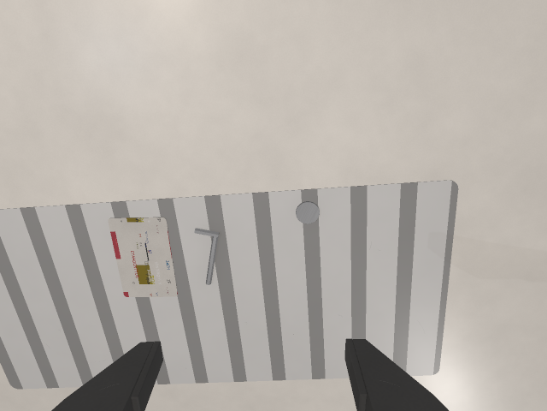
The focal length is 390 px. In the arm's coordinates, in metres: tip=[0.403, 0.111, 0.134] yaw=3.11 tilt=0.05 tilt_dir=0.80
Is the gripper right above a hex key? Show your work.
Hex key: pixel (212, 252)
Spot straight below the gripper: (272, 179)
Gap right in the image ~ -0.057 m
Gap up in the image ~ -0.069 m
Image right, in the arm's axes = (cos(yaw), sin(yaw)) = (cos(3.11), sin(3.11)) = (-1.000, 0.032)
Image up, in the arm's axes = (-sin(yaw), cos(yaw)) = (-0.032, -1.000)
Move = gap right * image right + gap up * image up = -0.057 * (-1.000, 0.032) + (-0.069) * (-0.032, -1.000) = (0.059, 0.067) m
Goal = tip + move = (0.403, 0.111) + (0.059, 0.067) = (0.462, 0.178) m
Distance to move = sqrt(0.059**2 + 0.067**2) = 0.089 m
Lined up (within 0.02 m)? 0.089 >= 0.02, so no
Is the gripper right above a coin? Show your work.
Coin: pixel (308, 212)
Spot straight below the gripper: (272, 179)
Gap right in the image ~ 0.031 m
Gap up in the image ~ -0.031 m
Image right, in the arm's axes = (cos(yaw), sin(yaw)) = (cos(3.11), sin(3.11)) = (-1.000, 0.032)
Image up, in the arm's axes = (-sin(yaw), cos(yaw)) = (-0.032, -1.000)
Move = gap right * image right + gap up * image up = 0.031 * (-1.000, 0.032) + (-0.031) * (-0.032, -1.000) = (-0.030, 0.032) m
Goal = tip + move = (0.403, 0.111) + (-0.030, 0.032) = (0.373, 0.143) m
Distance to move = sqrt((-0.030)**2 + 0.032**2) = 0.044 m
Lined up (within 0.02 m)? 0.044 >= 0.02, so no
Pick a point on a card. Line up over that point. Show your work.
Card: pixel (144, 256)
Spot straight below the gripper: (272, 179)
Gap right in the image ~ -0.123 m
Gap up in the image ~ -0.076 m
Image right, in the arm's axes = (cos(yaw), sin(yaw)) = (cos(3.11), sin(3.11)) = (-1.000, 0.032)
Image up, in the arm's axes = (-sin(yaw), cos(yaw)) = (-0.032, -1.000)
Move = gap right * image right + gap up * image up = -0.123 * (-1.000, 0.032) + (-0.076) * (-0.032, -1.000) = (0.125, 0.072) m
Goal = tip + move = (0.403, 0.111) + (0.125, 0.072) = (0.528, 0.183) m
Distance to move = sqrt(0.125**2 + 0.072**2) = 0.144 m
Already lined up (within 0.02 m)? 0.144 >= 0.02, so no
